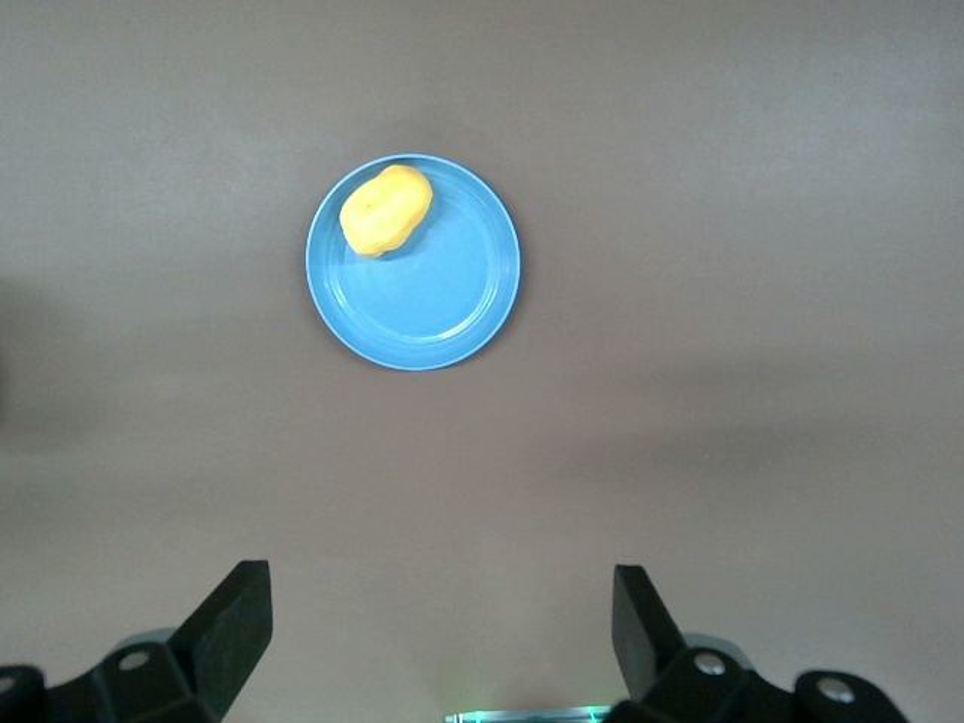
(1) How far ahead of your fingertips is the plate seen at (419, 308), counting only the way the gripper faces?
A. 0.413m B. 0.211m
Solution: A. 0.413m
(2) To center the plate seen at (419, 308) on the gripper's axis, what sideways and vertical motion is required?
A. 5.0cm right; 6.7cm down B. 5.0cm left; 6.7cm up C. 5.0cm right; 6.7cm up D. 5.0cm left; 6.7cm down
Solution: B. 5.0cm left; 6.7cm up
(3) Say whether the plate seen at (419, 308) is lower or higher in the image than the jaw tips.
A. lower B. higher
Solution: B. higher
